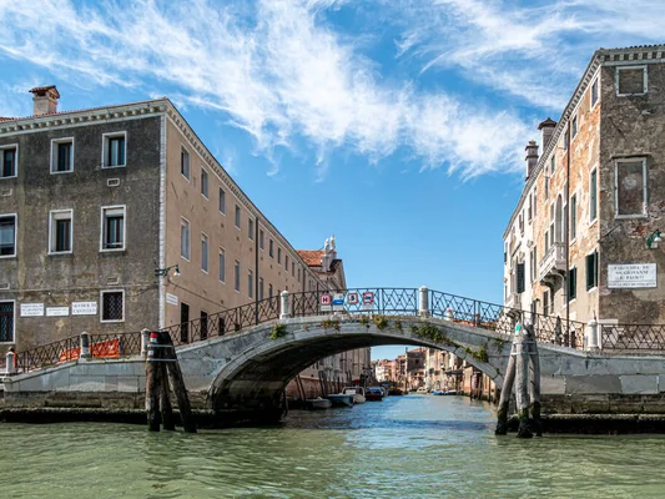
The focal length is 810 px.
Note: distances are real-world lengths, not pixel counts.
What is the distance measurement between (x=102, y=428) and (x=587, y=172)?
13813 mm

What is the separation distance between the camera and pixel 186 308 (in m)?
24.5

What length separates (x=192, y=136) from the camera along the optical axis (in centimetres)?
2547

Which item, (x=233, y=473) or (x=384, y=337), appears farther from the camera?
(x=384, y=337)

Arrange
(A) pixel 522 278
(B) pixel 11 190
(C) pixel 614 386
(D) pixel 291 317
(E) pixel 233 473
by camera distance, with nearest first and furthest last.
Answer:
(E) pixel 233 473 → (C) pixel 614 386 → (D) pixel 291 317 → (B) pixel 11 190 → (A) pixel 522 278

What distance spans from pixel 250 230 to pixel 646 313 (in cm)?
1777

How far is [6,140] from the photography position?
24.8 metres

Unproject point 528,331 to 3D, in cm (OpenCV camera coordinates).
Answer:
(417, 174, 1717)

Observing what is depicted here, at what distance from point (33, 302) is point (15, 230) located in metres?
2.38

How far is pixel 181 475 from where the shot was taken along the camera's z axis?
11.8 meters

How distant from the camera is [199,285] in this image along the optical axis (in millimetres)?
25733

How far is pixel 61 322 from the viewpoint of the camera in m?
23.3

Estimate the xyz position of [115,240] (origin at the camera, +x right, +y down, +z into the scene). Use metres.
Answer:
(-6.30, -0.27, 23.50)

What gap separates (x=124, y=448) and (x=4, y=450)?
2087 mm

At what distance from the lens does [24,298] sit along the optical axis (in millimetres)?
23845

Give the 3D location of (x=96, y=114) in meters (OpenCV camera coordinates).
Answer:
(-6.87, -3.94, 23.58)

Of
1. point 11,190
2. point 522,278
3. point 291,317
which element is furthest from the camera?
point 522,278

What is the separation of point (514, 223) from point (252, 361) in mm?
20566

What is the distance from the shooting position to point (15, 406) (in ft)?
68.4

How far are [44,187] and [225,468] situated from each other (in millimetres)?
14442

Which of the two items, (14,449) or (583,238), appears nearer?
(14,449)

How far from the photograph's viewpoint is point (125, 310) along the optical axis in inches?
895

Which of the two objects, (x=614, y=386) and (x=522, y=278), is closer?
(x=614, y=386)
